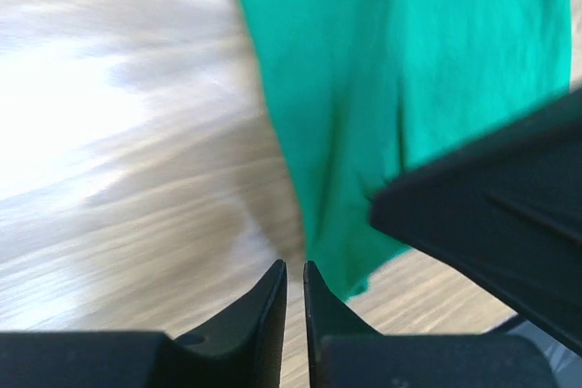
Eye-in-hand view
how far forward must the claw go to be level with the green cloth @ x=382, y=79
a. 28.6 cm
b. 10.4 cm
c. 6.3 cm
d. 17.3 cm
Answer: b
Which way is the green cloth from the fingertips, left or right, and how far?
a. right by 4.5 cm
b. left by 4.5 cm
Answer: a
